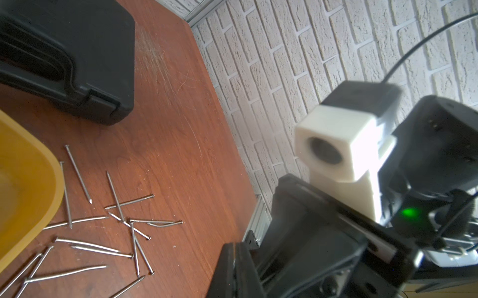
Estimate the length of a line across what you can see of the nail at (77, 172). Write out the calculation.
Real span ≈ 7.6 cm
Edges: (66, 144), (90, 203)
Apparent span = sqrt((90 - 66)^2 + (203 - 144)^2) = 64 px
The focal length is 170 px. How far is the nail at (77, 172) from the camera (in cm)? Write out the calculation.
Depth = focal length * real span / apparent span = 170 * 7.6 / 64 = 20.2 cm
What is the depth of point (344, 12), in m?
0.489
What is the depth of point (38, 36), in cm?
16.7
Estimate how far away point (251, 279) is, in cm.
6.5
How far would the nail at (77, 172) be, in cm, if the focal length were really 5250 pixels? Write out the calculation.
Depth = focal length * real span / apparent span = 5250 * 7.6 / 64 = 623.4 cm
